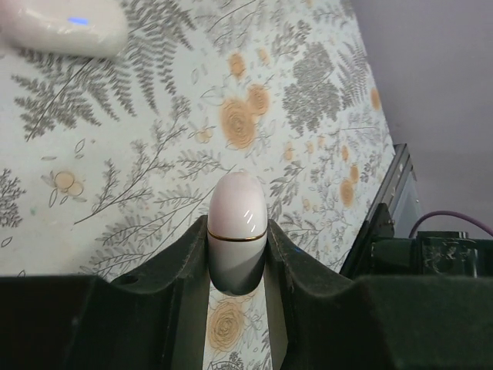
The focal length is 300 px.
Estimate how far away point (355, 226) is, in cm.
43.5
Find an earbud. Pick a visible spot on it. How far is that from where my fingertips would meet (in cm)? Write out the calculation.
Where the fingertips would meet: pixel (237, 224), depth ≈ 14.9 cm
Earbud: pixel (236, 220), depth ≈ 10.7 cm
Ahead = object depth − fingertip depth = 10.7 − 14.9 = -4.2 cm
Right of the fingertips ≈ 0.0 cm
Down from the fingertips ≈ -0.7 cm
Distance = √(ahead² + right² + down²) = √((-4.2)² + 0.0² + (-0.7)²) = 4.3 cm
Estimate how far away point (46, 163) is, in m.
0.163
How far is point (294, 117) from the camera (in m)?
0.343
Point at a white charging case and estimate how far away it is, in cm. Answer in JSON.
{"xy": [75, 27], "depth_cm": 15.8}
